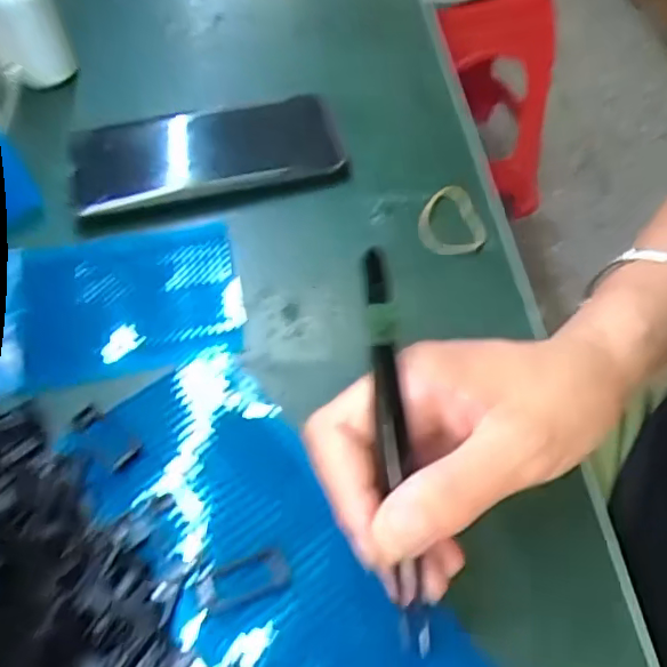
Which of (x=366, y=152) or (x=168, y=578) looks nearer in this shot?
(x=168, y=578)

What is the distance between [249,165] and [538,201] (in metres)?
1.156

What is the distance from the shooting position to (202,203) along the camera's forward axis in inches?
14.67

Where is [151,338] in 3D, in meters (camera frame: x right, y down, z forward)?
(-0.092, 0.003, 0.330)

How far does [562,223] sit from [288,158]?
46.89 inches

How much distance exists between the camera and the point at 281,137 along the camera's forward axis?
0.389 m

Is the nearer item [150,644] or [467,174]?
[150,644]

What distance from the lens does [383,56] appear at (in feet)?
1.535

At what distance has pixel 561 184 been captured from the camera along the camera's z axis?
1.388 meters

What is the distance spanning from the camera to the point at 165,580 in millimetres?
261

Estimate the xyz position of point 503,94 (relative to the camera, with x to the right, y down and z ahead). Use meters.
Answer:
(0.377, -0.532, 1.451)

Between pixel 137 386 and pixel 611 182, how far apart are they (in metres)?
1.341

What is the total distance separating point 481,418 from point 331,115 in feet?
0.857

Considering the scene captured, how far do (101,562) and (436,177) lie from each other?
27.5 cm

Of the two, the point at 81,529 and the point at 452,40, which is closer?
the point at 81,529

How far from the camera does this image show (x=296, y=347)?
0.328 metres

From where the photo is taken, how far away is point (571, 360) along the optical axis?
0.245m

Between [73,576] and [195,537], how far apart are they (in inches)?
1.90

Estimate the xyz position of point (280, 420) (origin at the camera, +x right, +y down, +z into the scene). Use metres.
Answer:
(-0.025, 0.041, 0.306)

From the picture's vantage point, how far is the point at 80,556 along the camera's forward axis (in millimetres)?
260

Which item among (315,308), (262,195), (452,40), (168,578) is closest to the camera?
(168,578)

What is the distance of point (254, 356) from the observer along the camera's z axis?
32.6 cm

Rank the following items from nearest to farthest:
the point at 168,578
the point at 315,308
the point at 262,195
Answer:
1. the point at 168,578
2. the point at 315,308
3. the point at 262,195
